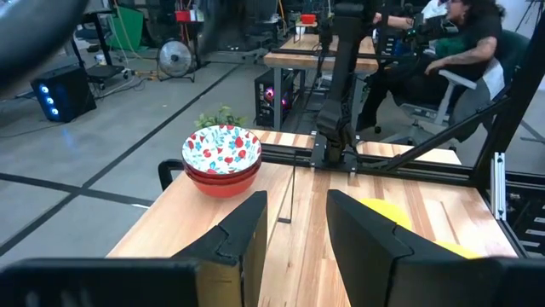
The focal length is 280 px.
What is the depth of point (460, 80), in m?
1.57
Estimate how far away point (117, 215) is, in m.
1.76
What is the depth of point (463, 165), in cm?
73.6
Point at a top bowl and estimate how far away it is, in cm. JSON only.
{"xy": [222, 147], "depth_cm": 46.8}
